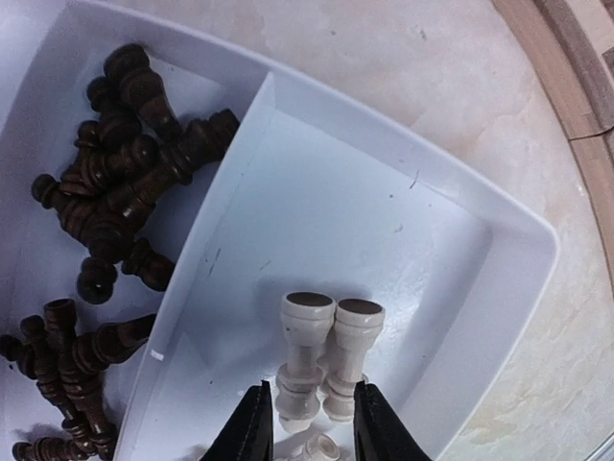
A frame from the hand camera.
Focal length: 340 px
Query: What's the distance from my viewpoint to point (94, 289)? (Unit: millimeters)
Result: 77 millimeters
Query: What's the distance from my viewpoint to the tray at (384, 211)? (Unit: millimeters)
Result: 119 millimeters
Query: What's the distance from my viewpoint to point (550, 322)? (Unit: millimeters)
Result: 133 millimeters
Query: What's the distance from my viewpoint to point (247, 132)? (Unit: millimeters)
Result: 90 millimeters
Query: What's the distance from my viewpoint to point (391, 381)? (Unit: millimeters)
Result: 127 millimeters
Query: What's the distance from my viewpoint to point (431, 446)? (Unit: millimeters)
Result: 98 millimeters
